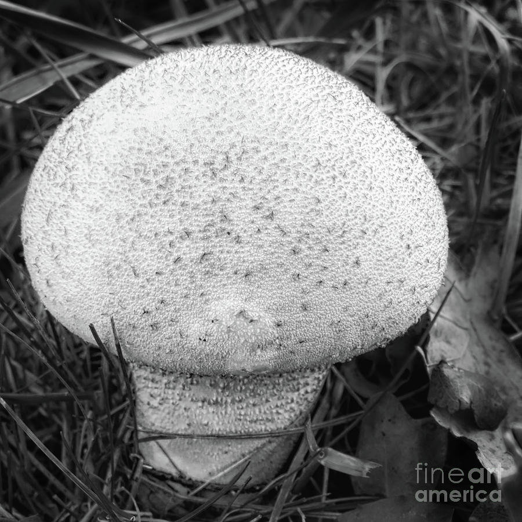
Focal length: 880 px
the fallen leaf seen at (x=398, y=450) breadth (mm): 25
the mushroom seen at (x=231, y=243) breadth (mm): 80
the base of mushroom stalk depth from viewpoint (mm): 185
